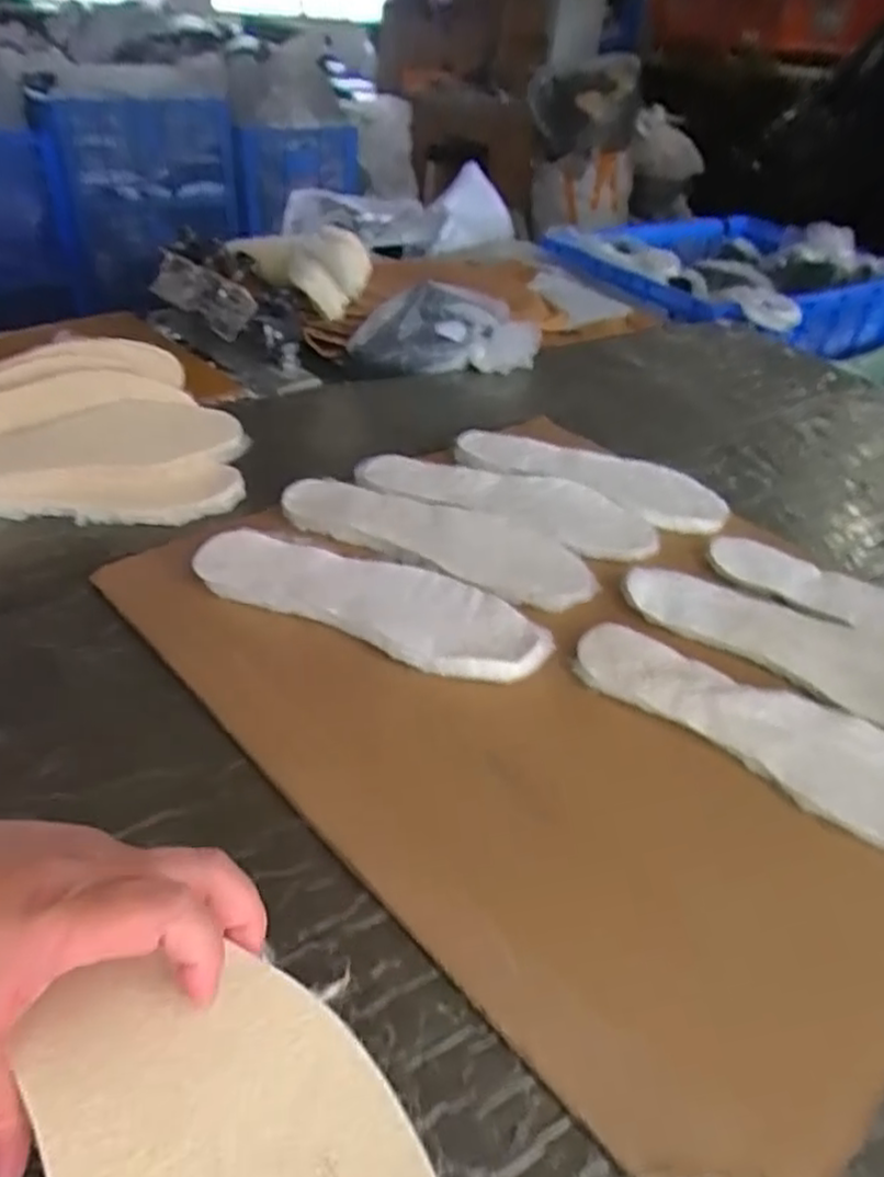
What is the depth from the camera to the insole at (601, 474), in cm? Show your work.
Opposite edges: (462, 433), (727, 521)
True span across the line of sight ≈ 28.6 cm
Span in pixels = sqrt((727 - 462)^2 + (521 - 433)^2) = 279 px
Focal length ≈ 780 px
Depth = focal length * true span / span in pixels = 780 * 28.6 / 279 = 80.0 cm
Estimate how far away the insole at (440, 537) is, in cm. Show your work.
Opposite edges: (290, 485), (597, 592)
True span across the line of sight ≈ 29.2 cm
Span in pixels = sqrt((597 - 290)^2 + (592 - 485)^2) = 325 px
Depth = focal length * true span / span in pixels = 780 * 29.2 / 325 = 70.1 cm
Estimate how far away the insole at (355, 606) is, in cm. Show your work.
Opposite edges: (208, 539), (544, 663)
True span across the line of sight ≈ 28.6 cm
Span in pixels = sqrt((544 - 208)^2 + (663 - 539)^2) = 358 px
Depth = focal length * true span / span in pixels = 780 * 28.6 / 358 = 62.3 cm
